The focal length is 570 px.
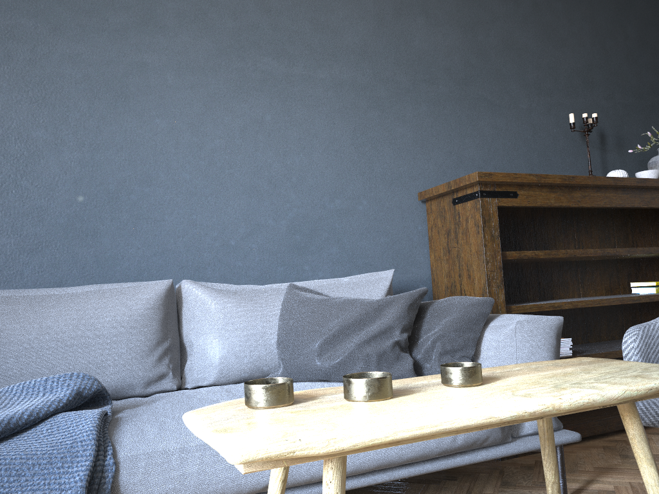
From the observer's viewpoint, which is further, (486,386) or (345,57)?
(345,57)

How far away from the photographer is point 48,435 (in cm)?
130

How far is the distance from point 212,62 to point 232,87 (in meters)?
0.13

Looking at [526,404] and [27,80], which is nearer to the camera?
[526,404]

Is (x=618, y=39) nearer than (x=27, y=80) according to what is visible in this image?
No

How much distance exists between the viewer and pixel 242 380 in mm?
1976

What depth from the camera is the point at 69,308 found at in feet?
5.87

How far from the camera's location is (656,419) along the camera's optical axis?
4.28ft

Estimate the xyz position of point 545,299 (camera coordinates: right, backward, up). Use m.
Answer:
(1.12, -2.95, -0.22)

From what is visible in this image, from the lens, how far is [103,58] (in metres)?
2.24

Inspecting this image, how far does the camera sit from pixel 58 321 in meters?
1.75

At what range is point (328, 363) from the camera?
70.3 inches

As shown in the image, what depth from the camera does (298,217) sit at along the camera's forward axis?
2.50 m

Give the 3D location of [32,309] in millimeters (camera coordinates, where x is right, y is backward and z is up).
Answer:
(-914, -1756, -163)

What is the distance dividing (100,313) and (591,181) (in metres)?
2.11

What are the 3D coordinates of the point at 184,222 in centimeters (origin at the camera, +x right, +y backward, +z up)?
(-59, -230, 14)

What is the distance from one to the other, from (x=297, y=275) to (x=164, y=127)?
2.70 feet

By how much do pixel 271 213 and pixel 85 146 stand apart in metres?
0.77

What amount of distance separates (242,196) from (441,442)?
132 centimetres

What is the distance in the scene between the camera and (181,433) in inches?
54.8

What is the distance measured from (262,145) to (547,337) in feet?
4.55

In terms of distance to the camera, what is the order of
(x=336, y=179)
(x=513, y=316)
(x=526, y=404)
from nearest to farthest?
(x=526, y=404) < (x=513, y=316) < (x=336, y=179)

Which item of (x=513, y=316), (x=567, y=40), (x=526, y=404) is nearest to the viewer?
(x=526, y=404)
